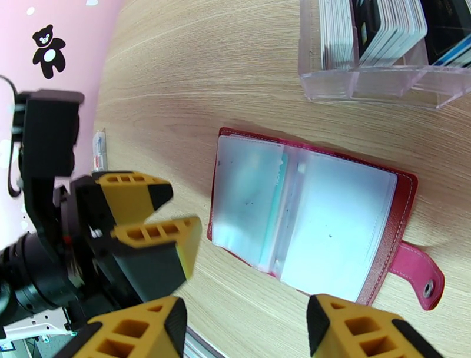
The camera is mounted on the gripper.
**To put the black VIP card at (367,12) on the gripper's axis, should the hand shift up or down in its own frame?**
Up

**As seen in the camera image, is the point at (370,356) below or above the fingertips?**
Below

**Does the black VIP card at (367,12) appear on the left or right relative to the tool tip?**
Right

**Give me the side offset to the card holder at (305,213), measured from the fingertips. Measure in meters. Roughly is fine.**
Right 0.04 meters

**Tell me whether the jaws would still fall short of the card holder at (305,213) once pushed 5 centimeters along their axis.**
Yes

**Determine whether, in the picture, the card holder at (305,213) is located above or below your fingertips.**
Above

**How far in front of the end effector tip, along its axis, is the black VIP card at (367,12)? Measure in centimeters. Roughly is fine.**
4 centimeters

